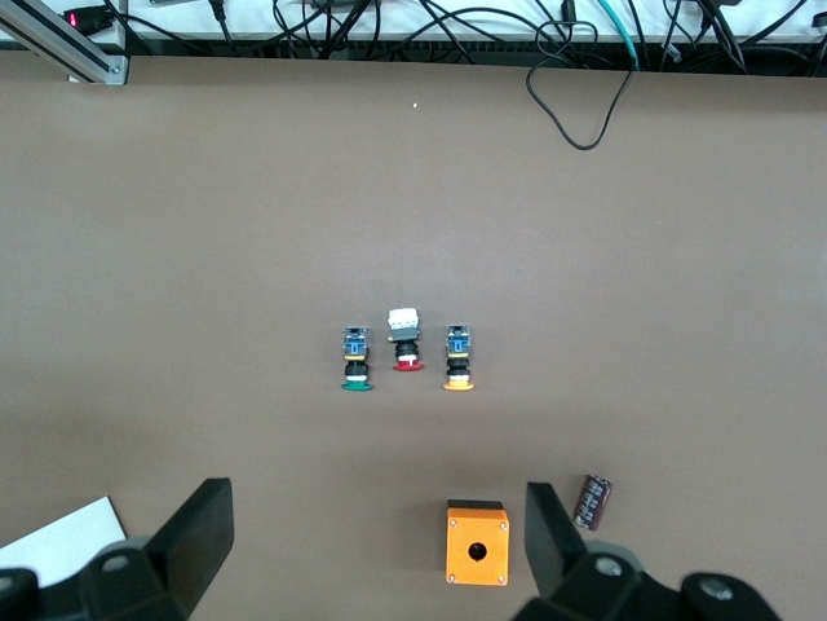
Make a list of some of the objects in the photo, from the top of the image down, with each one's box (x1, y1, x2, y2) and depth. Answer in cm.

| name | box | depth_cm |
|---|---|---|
| black battery | [574, 475, 612, 530] | 62.0 |
| white card | [0, 497, 125, 587] | 56.2 |
| orange box | [446, 501, 510, 586] | 58.7 |

